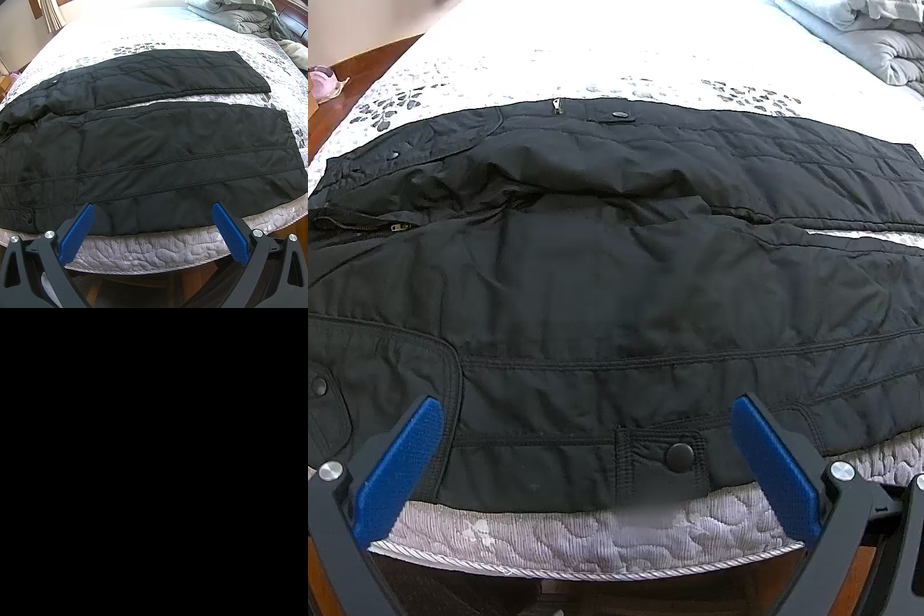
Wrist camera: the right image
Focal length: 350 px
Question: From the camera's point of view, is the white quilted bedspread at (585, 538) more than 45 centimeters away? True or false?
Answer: False.

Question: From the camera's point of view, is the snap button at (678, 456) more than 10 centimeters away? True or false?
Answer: True.

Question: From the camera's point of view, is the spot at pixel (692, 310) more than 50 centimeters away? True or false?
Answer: False.

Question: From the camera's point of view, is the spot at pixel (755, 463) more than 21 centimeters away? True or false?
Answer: False.

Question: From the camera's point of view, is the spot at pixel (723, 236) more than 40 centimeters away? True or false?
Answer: False.

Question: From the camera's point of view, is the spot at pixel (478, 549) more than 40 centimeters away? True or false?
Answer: False.

